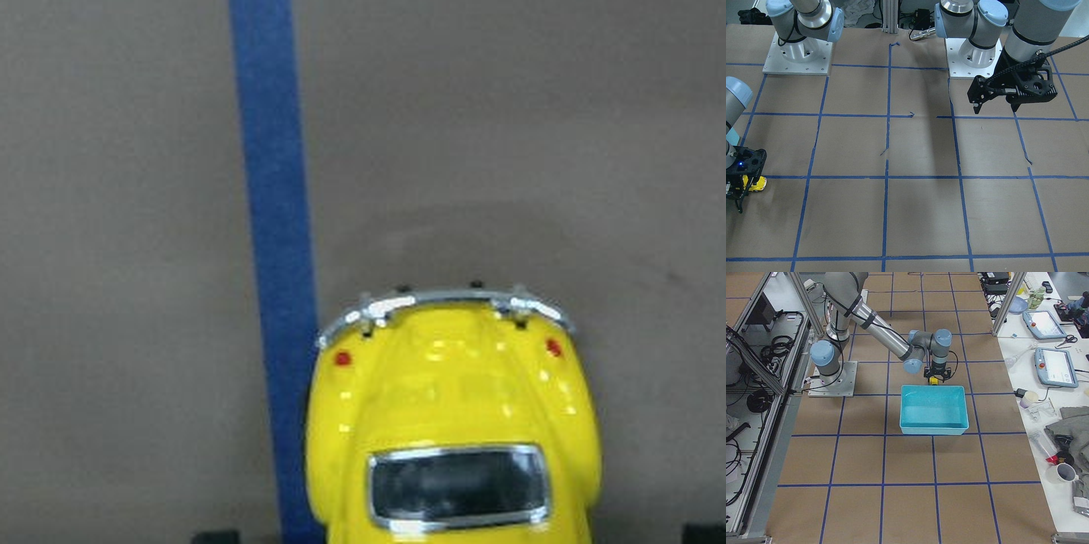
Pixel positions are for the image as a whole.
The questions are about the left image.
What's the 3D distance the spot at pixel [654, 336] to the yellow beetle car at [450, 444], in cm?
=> About 4.8 cm.
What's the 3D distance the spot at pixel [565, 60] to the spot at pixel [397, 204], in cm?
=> About 3.6 cm.
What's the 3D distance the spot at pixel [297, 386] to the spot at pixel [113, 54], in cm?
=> About 6.5 cm.
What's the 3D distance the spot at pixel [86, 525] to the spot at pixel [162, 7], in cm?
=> About 9.4 cm.
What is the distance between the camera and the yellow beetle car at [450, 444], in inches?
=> Around 5.1 in.
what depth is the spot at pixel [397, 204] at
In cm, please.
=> That's 15.3 cm.
